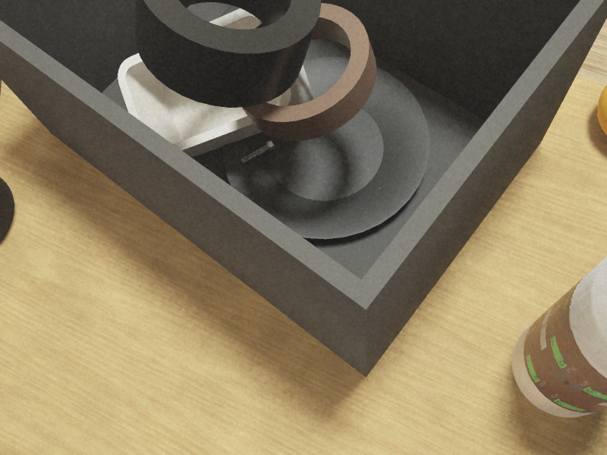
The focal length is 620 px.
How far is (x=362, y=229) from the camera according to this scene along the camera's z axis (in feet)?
1.70

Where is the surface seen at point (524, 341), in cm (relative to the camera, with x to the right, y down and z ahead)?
(16.1, 8.3, 45.2)

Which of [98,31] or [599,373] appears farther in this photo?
[98,31]

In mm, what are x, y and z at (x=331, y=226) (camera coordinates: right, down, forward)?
(24, -1, 524)

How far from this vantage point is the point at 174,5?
1.185 feet

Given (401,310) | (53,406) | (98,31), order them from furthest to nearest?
(98,31), (53,406), (401,310)

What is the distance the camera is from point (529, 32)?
0.44 m

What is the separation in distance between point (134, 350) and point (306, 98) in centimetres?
25.5

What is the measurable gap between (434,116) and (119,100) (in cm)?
30.4

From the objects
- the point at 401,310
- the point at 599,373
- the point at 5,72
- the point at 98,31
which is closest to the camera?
the point at 599,373

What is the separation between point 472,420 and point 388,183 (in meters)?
0.20

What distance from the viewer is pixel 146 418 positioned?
1.625 ft

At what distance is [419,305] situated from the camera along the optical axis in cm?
50.3

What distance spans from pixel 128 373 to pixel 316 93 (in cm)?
30.0

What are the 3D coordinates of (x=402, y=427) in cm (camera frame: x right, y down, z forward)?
(7.6, 15.3, 47.5)

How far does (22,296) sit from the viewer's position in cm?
54.4

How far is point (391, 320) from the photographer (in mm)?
403

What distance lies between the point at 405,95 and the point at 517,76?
10.8 centimetres

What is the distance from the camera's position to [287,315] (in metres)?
0.51

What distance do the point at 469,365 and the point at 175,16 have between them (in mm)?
334

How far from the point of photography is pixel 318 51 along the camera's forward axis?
607mm

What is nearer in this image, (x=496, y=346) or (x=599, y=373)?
(x=599, y=373)
